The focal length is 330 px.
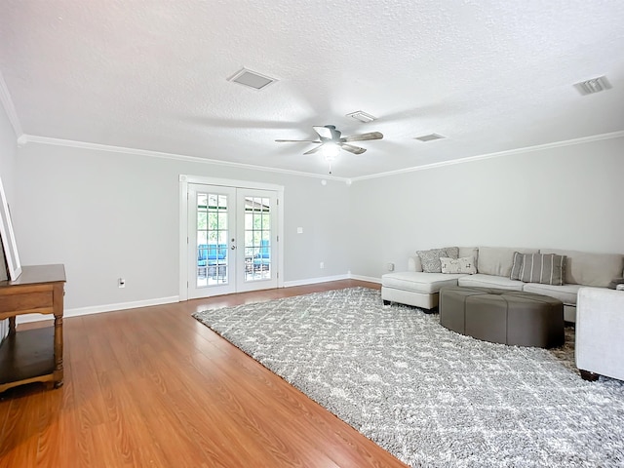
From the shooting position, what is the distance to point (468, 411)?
2160 millimetres

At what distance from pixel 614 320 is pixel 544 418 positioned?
0.98 m

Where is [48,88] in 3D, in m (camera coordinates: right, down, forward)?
(-2.27, -1.26, 2.82)

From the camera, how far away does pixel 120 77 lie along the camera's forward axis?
104 inches

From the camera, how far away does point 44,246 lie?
172 inches

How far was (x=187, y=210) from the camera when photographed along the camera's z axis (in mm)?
5523

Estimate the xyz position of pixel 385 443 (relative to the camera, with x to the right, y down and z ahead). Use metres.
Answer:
(0.42, 1.19, 1.86)

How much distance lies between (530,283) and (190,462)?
178 inches

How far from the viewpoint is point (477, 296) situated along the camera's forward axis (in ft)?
12.1

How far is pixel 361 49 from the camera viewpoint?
7.36 ft

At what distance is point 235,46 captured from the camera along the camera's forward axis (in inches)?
87.0

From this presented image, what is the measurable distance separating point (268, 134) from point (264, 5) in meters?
2.41

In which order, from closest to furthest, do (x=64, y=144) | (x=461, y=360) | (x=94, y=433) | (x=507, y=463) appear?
(x=507, y=463), (x=94, y=433), (x=461, y=360), (x=64, y=144)

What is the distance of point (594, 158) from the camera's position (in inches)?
174

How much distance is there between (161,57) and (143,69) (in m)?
0.29

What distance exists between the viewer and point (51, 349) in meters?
2.79

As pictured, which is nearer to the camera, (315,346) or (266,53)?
(266,53)

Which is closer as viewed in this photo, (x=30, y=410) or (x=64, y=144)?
(x=30, y=410)

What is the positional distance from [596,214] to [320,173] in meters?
4.66

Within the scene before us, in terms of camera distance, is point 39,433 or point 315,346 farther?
point 315,346

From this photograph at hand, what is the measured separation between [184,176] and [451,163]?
15.4ft

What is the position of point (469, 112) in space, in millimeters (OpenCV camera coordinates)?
(1666, -1285, 3459)

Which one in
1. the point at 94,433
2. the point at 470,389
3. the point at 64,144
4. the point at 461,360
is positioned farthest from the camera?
the point at 64,144
